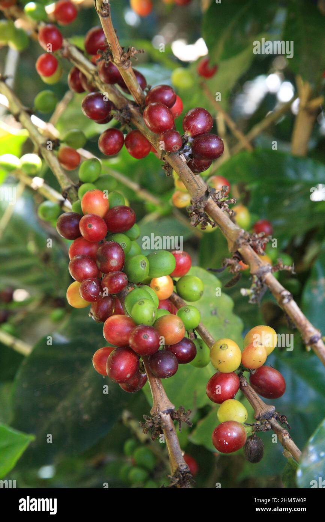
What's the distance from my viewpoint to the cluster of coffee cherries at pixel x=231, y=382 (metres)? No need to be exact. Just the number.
0.29
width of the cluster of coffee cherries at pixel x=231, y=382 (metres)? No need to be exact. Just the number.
0.03
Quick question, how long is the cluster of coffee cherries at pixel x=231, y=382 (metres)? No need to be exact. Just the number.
0.05
